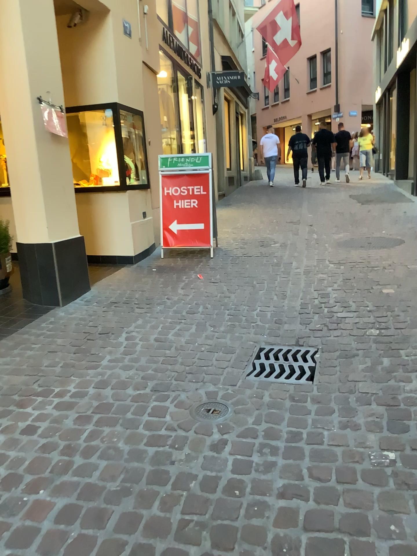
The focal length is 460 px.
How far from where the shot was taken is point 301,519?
1513mm

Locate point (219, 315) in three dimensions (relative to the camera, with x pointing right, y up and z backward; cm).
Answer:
(9, -32, -346)

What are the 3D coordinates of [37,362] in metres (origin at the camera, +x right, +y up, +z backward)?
(-1.03, -0.55, -2.80)

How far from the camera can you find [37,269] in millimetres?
3793

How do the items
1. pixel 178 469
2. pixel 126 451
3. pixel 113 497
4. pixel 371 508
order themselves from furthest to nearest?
pixel 126 451, pixel 178 469, pixel 113 497, pixel 371 508

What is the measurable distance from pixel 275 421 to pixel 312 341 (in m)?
0.98

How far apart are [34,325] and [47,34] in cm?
223

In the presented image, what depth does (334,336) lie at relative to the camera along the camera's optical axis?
297 cm

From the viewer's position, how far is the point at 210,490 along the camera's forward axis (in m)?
1.67

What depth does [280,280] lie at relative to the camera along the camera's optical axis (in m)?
4.21

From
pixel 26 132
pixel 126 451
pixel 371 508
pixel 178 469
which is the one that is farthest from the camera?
pixel 26 132

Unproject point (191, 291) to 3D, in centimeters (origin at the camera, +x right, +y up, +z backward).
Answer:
(-14, -17, -405)

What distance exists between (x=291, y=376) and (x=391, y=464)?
2.94 feet

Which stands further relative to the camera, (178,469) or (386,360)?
(386,360)

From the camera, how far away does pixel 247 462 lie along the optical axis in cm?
181

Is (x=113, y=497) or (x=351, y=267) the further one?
(x=351, y=267)

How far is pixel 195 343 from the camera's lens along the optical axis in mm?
2996

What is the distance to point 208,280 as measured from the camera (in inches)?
171

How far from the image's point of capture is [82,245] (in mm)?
4273

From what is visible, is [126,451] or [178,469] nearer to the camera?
[178,469]

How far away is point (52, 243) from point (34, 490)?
238 cm

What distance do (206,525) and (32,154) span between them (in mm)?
3103

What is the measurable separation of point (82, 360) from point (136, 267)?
2244mm
